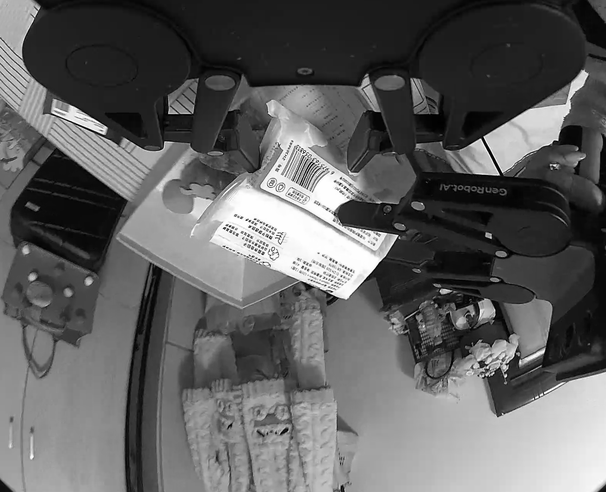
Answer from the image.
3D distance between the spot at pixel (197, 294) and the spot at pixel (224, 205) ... 128.8 cm
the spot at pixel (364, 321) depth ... 150.2 cm
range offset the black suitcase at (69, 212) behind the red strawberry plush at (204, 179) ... 32.5 cm
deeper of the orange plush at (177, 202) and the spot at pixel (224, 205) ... the orange plush at (177, 202)
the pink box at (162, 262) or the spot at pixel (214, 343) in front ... the pink box at (162, 262)
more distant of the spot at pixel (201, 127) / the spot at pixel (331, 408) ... the spot at pixel (331, 408)
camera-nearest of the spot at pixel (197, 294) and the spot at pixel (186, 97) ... the spot at pixel (186, 97)
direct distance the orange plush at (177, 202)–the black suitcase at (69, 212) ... 61.5 cm
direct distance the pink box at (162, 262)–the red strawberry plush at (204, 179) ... 11.1 cm
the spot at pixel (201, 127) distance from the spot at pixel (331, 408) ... 86.3 cm
